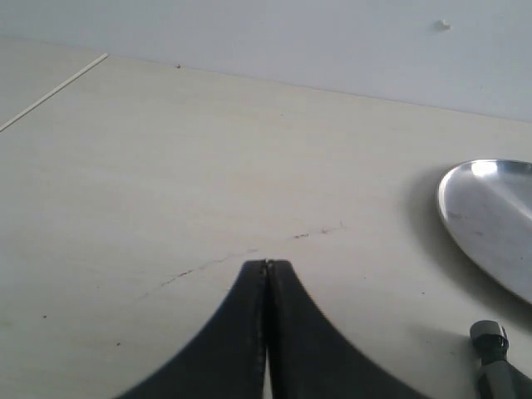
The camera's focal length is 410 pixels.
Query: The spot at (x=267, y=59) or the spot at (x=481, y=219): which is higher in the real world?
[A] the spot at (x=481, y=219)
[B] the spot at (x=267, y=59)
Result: B
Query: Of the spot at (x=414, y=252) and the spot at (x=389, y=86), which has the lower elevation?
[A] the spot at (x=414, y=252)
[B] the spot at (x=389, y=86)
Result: A
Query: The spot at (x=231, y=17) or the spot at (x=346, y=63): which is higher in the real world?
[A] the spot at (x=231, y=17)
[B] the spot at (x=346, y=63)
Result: A
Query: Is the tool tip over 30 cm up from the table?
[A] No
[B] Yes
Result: A
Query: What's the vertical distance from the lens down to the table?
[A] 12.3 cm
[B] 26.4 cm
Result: B
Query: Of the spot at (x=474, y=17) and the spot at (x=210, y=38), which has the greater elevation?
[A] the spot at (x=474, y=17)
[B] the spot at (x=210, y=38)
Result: A
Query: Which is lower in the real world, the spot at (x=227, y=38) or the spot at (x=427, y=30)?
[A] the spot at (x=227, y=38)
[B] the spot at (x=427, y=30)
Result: A
